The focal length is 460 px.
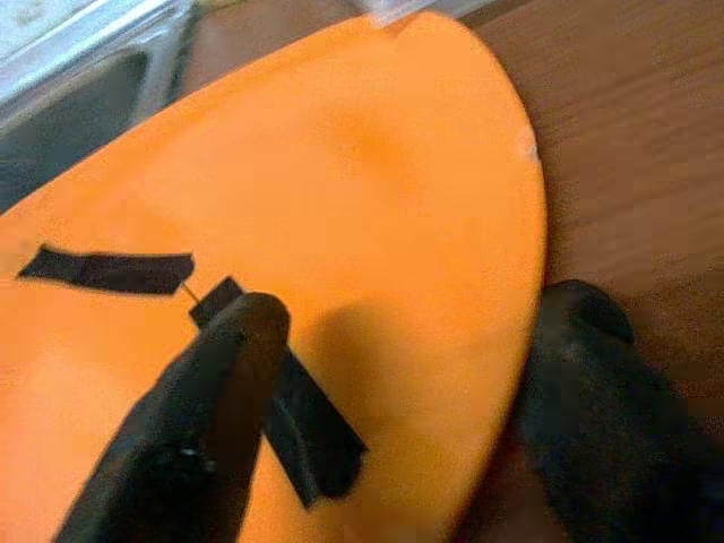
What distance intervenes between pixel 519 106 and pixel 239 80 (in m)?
0.151

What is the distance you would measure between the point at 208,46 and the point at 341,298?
294 mm

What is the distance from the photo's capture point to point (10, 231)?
0.232 meters

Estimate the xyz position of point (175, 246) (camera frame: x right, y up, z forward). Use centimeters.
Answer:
(-7.0, 0.8, 17.2)

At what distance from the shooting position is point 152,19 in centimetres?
42.3

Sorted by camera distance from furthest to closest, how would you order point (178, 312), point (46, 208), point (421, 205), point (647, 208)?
1. point (46, 208)
2. point (178, 312)
3. point (421, 205)
4. point (647, 208)

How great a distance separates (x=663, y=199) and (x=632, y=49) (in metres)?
0.058

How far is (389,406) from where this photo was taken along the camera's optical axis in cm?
9.8

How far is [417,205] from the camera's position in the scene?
12.6 centimetres

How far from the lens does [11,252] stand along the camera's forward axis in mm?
217

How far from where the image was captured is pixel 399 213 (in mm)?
127

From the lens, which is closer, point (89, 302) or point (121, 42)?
point (89, 302)

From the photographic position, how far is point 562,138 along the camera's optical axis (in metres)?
0.125

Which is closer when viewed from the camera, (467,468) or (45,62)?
(467,468)

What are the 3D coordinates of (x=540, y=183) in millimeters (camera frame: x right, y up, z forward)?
(44, 21, 112)

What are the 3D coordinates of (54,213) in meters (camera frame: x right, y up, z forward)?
(-0.152, 0.027, 0.225)

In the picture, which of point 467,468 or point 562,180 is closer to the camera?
point 467,468

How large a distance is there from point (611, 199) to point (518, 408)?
5.7 cm

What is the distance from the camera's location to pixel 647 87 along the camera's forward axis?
123 millimetres

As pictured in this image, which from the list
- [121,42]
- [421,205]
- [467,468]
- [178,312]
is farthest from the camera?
[121,42]

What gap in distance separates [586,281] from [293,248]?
0.270 feet

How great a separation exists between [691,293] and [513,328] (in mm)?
36

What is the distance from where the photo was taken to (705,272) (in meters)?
0.091
